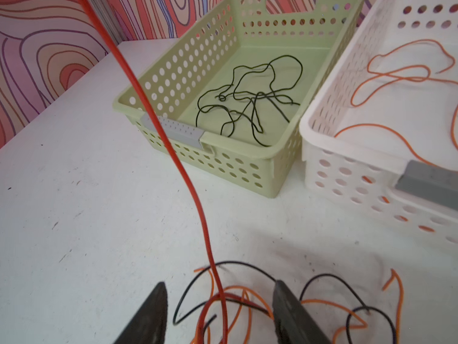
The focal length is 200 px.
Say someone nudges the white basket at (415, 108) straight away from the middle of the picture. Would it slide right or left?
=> Right.
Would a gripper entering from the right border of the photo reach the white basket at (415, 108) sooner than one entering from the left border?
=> Yes.
